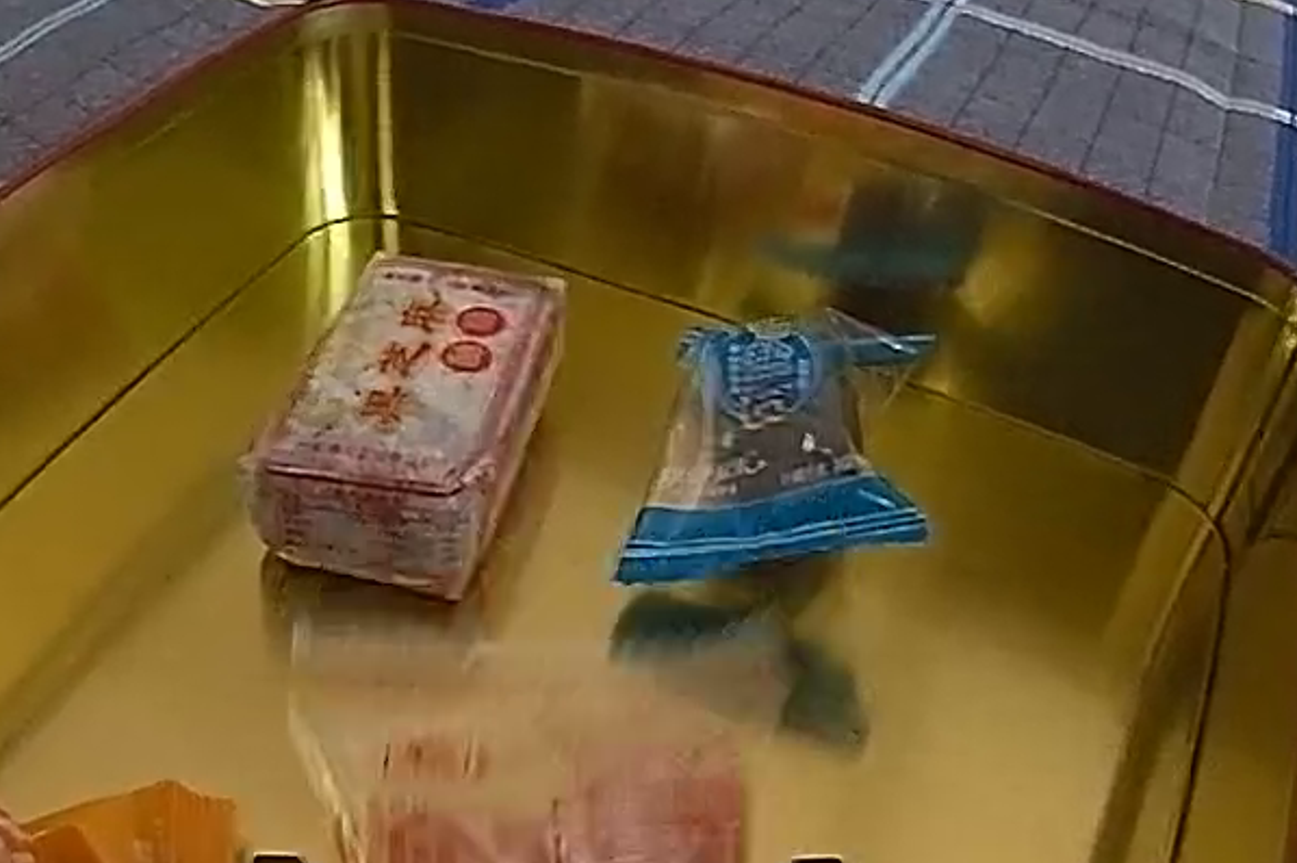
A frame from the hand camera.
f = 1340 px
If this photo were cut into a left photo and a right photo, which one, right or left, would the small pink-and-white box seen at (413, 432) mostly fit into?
left
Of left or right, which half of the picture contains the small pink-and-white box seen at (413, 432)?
left
